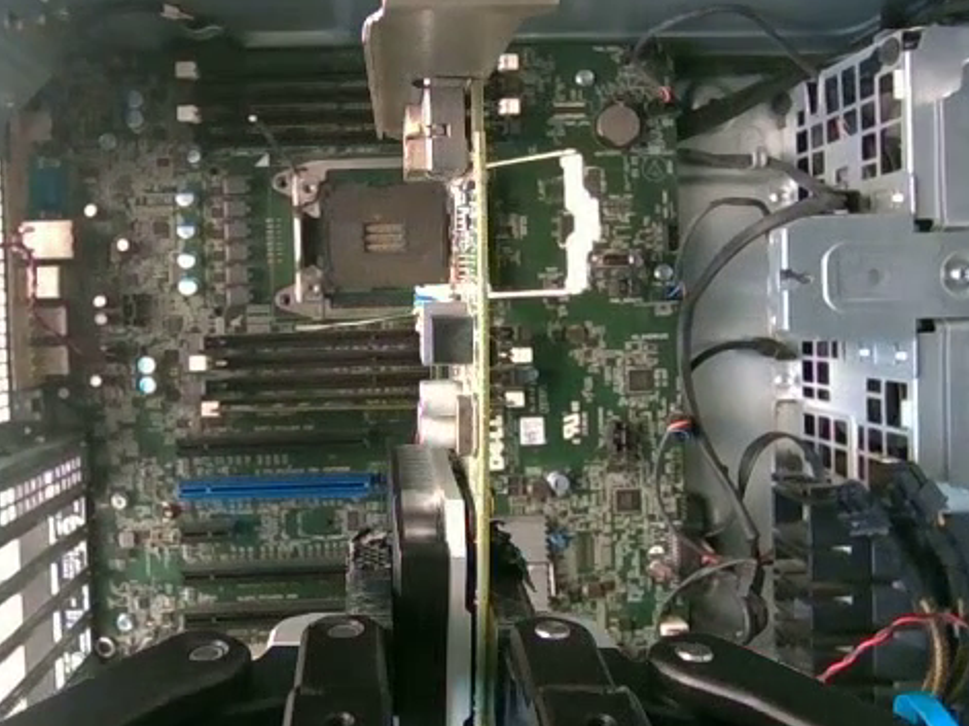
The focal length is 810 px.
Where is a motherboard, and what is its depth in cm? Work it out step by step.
Pixel: (264, 291)
Edge pixels: (75, 348), (671, 338)
Apparent size = √((671 − 75)² + (348 − 338)²) = 596 px
Actual size ≈ 28.2 cm
Distance from the camera = focal length × actual size / apparent size = 810 × 28.2 / 596 = 38.3 cm
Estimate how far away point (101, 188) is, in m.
0.38
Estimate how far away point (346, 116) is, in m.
0.38
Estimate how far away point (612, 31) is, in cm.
37.5
